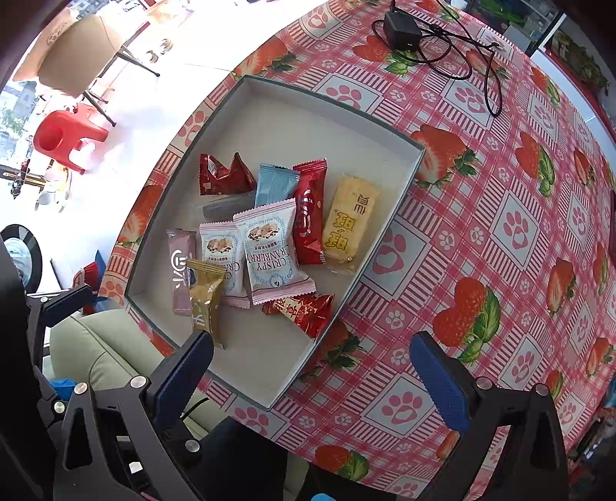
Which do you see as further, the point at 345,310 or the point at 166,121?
the point at 166,121

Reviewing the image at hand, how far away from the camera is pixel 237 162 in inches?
7.23

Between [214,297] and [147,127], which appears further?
[147,127]

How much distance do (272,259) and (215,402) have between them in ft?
0.594

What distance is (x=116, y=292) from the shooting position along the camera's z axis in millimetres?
231

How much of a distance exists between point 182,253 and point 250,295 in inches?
3.17

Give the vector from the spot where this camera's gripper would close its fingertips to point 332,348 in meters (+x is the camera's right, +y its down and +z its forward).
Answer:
(0.019, 0.042, 0.080)

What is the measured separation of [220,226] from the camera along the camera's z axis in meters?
0.206

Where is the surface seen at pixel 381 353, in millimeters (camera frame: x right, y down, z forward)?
(67, 85, 205)

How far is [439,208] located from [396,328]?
12.1 cm

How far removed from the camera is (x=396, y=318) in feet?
0.667

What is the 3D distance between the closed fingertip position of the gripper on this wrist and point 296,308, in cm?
5.4

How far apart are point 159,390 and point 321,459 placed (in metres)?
0.245

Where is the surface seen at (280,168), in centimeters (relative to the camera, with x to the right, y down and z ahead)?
(-2.5, -7.8, 18.3)

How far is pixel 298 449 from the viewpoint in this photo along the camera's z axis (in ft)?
0.693

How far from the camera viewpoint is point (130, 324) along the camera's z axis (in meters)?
0.525

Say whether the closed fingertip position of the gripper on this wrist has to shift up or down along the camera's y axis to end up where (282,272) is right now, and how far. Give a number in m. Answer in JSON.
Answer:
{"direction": "up", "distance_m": 0.030}

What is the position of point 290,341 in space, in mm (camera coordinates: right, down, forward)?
(-19, 72, 212)

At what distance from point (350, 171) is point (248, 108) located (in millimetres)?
135

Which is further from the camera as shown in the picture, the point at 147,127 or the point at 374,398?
the point at 147,127

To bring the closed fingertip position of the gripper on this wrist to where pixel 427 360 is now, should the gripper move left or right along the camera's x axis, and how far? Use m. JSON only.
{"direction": "right", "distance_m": 0.048}

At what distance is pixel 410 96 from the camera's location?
0.200 meters

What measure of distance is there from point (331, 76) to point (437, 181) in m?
0.168

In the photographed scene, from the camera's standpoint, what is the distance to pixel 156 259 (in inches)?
8.74

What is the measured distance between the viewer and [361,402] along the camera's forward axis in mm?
206
